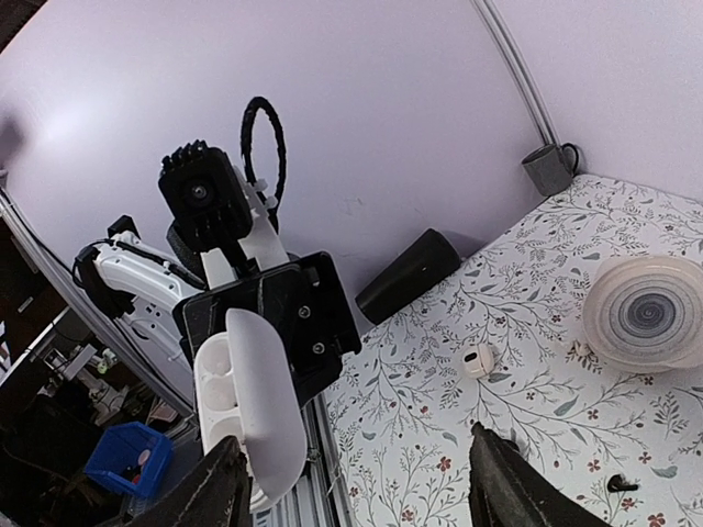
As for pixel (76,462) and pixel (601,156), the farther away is pixel (76,462).
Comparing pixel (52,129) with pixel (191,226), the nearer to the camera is pixel (191,226).
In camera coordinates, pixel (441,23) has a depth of 62.4 cm.
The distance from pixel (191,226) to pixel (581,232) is 62.4 cm.
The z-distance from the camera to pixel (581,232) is 57.1 cm.
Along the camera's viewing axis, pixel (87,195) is 59.2 cm out.
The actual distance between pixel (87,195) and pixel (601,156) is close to 101.7 cm.
